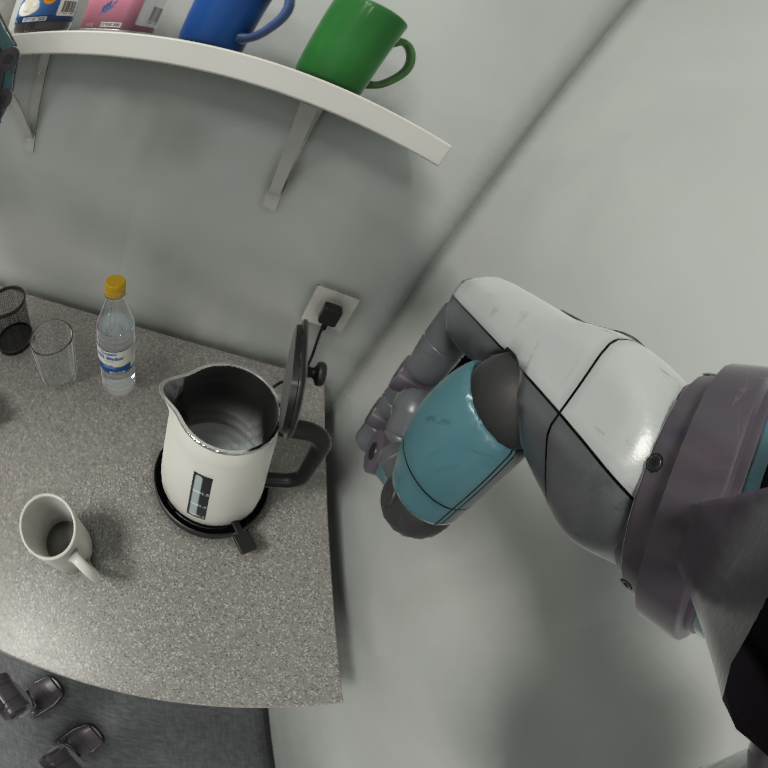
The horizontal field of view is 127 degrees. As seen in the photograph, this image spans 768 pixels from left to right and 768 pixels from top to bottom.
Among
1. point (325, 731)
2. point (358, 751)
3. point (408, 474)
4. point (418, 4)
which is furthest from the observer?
point (325, 731)

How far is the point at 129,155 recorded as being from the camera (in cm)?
34.2

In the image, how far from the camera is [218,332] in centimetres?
62.9

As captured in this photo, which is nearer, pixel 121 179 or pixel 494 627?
pixel 494 627

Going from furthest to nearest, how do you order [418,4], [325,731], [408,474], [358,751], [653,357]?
[325,731], [358,751], [418,4], [408,474], [653,357]

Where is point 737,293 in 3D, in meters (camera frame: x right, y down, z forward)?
(0.257, -0.066, 0.150)

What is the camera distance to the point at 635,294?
236 millimetres

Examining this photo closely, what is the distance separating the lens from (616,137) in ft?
0.85

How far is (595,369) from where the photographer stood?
7.1cm

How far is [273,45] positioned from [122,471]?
63.2cm

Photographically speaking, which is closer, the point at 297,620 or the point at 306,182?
the point at 297,620

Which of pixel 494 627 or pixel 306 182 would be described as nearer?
pixel 494 627

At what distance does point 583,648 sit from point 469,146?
24.24 inches

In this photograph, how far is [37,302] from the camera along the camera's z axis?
0.44 metres

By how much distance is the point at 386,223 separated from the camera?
513 millimetres

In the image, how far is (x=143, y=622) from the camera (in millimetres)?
290

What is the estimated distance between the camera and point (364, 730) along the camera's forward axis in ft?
1.19

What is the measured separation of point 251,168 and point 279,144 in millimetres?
55

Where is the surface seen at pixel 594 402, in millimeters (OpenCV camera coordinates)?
(47, 4, 67)

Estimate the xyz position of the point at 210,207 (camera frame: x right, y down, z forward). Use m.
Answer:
(-0.270, -0.275, 0.444)

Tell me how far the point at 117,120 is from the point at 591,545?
655 millimetres

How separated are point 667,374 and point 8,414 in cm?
71.4

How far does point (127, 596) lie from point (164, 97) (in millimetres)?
676
